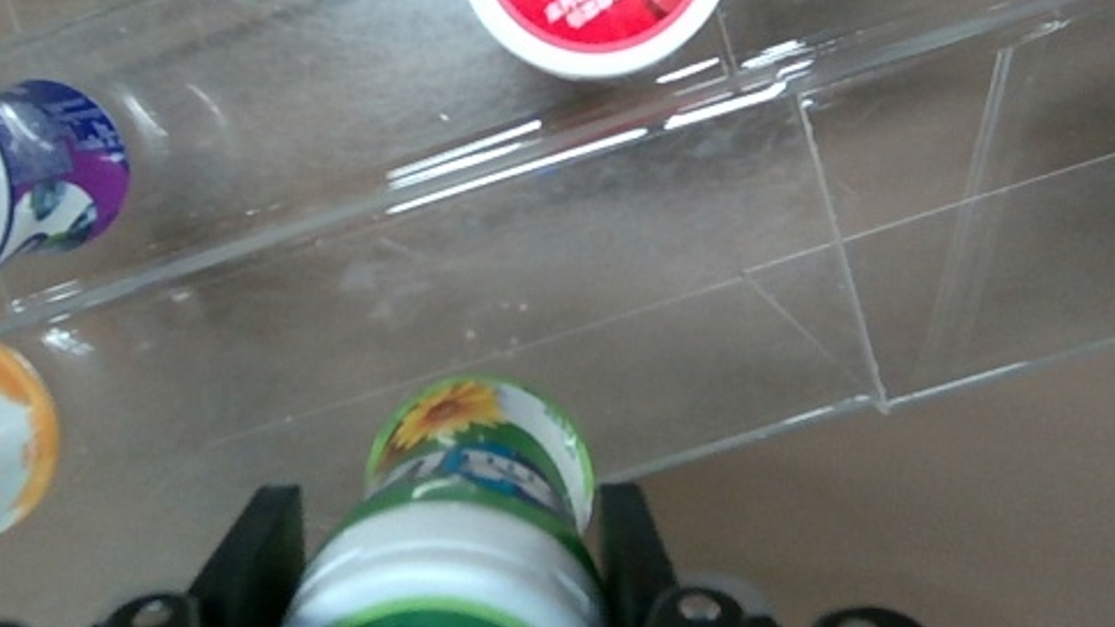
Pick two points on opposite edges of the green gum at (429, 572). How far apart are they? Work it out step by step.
True size ≈ 4.2 cm
Edge pixels: (305, 572), (597, 572)
Size in the image = 597 - 305 = 292 px
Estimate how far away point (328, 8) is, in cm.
34.2
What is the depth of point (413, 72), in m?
0.344
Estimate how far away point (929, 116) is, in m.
0.337
